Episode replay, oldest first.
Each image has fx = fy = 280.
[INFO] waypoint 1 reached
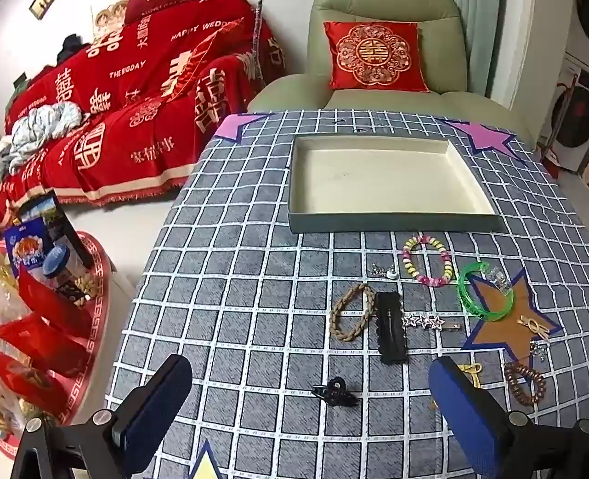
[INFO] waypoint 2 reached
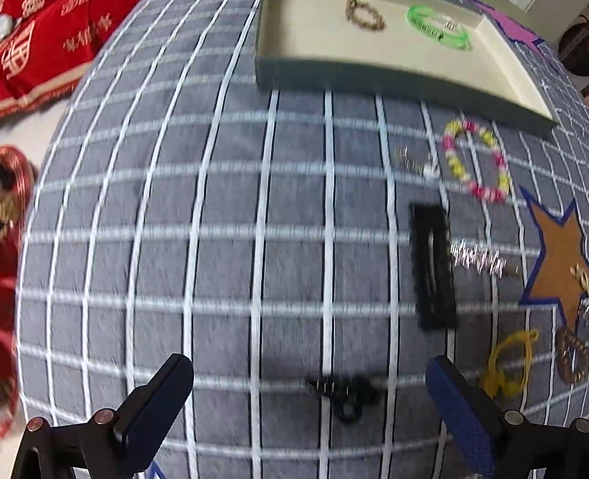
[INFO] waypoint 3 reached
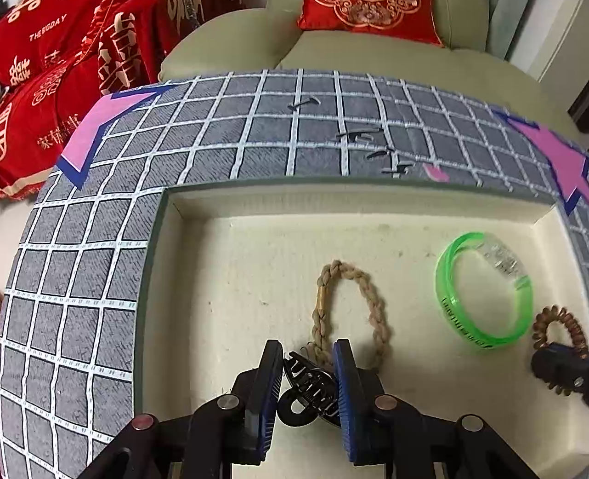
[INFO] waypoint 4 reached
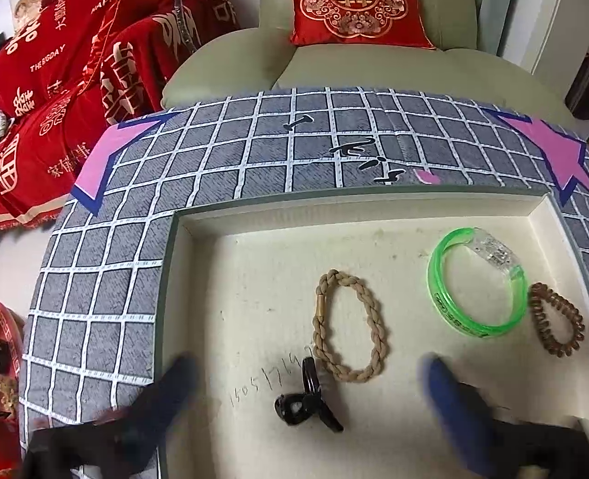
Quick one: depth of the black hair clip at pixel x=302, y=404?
about 12.2cm

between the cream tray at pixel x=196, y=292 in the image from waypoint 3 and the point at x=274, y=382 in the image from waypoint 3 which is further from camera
the cream tray at pixel x=196, y=292 in the image from waypoint 3

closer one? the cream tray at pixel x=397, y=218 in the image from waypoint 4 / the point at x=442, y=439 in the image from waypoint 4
the point at x=442, y=439 in the image from waypoint 4

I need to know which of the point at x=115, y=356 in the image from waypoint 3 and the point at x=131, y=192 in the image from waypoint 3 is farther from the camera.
the point at x=131, y=192 in the image from waypoint 3

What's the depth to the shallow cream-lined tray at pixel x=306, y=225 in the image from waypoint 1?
about 35.4cm

